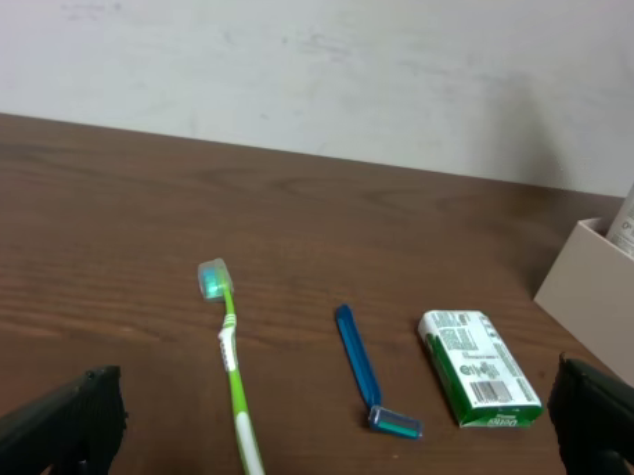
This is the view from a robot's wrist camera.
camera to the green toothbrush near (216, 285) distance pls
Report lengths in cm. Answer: About 34.4 centimeters from the camera.
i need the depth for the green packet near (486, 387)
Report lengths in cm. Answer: Somewhere near 29.2 centimeters.
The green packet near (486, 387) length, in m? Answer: It measures roughly 0.089 meters.
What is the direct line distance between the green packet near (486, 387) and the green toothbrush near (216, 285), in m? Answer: I'd say 0.204 meters.
